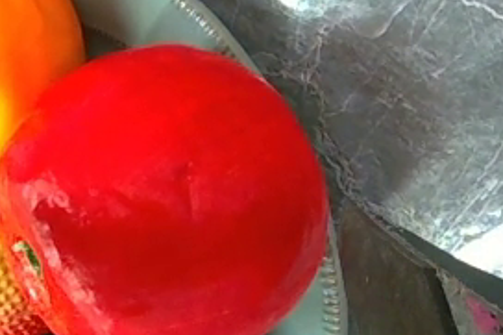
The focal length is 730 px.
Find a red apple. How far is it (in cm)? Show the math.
Pixel: (176, 182)
Edge pixels: (41, 263), (307, 139)
Span in the image = sqrt((307 - 41)^2 + (263 - 139)^2) = 293 px
Actual span ≈ 6.6 cm
Distance from the camera = focal length * actual span / span in the image = 730 * 6.6 / 293 = 16.4 cm
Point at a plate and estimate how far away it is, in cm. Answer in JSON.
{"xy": [167, 0], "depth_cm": 20.7}
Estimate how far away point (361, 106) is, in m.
0.197
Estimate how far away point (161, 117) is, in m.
0.155
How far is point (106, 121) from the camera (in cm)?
15.5
